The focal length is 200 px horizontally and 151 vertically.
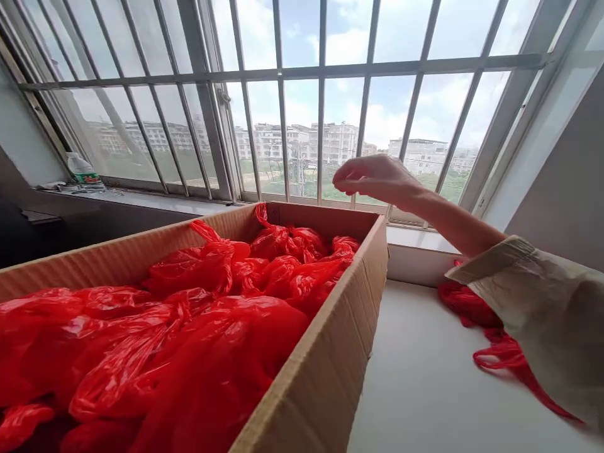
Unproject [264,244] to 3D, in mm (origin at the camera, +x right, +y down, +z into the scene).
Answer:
(-74, 52, 457)

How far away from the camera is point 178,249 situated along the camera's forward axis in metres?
0.409

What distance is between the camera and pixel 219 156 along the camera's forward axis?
88.0cm

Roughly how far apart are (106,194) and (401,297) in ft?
4.522

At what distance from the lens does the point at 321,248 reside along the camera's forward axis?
1.507ft

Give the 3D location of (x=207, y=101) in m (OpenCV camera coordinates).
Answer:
(-0.315, -0.576, 0.788)

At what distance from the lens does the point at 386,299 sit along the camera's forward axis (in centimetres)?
56.3

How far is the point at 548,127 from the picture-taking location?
1.071 ft

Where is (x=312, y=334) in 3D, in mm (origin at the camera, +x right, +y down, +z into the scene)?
(8, 101, 142)

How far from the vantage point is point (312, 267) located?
1.016 ft

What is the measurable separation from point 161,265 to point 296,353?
31.0 centimetres

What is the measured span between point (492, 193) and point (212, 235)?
68.9 centimetres

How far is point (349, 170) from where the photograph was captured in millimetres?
237

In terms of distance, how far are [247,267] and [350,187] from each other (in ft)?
0.773

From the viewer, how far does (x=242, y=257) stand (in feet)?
1.227

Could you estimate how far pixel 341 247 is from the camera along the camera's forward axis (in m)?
0.391
